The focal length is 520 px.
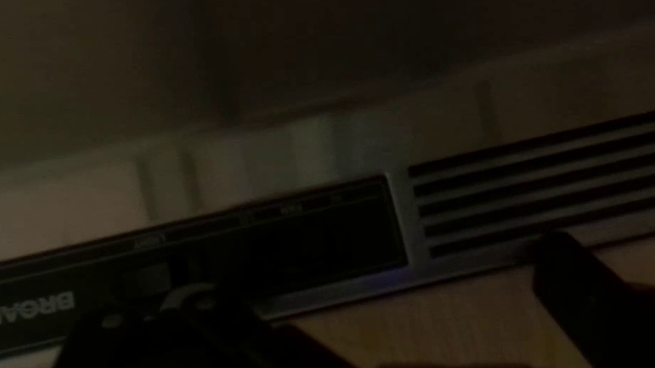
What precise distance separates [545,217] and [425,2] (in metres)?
0.076

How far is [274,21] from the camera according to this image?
136 mm

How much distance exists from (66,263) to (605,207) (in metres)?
0.170

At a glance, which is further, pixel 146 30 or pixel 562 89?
pixel 562 89

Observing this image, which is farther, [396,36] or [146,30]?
[396,36]

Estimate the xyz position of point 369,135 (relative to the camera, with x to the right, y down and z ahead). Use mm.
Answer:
(13, -16, 168)

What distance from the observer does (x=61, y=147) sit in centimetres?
15.9

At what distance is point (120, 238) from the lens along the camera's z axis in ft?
0.533

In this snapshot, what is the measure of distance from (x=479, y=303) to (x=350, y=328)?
1.60 inches

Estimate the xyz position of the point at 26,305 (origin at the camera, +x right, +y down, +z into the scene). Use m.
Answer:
(-0.095, 0.039, 0.159)

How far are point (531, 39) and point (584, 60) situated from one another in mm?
20

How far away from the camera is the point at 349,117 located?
169 millimetres

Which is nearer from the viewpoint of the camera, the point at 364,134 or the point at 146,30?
the point at 146,30

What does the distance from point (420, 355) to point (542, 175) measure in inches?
2.68

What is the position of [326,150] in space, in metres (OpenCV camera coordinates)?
(0.000, -0.011, 0.167)

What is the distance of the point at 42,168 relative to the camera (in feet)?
0.536

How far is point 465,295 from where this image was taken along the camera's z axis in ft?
0.536

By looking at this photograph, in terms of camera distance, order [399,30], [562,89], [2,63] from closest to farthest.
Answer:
1. [2,63]
2. [399,30]
3. [562,89]

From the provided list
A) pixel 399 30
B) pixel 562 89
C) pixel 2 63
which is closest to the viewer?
pixel 2 63

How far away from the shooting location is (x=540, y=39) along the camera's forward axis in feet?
0.550

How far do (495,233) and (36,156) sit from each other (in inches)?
5.74

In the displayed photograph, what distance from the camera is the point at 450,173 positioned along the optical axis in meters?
0.167

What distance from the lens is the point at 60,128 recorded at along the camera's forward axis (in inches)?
5.99
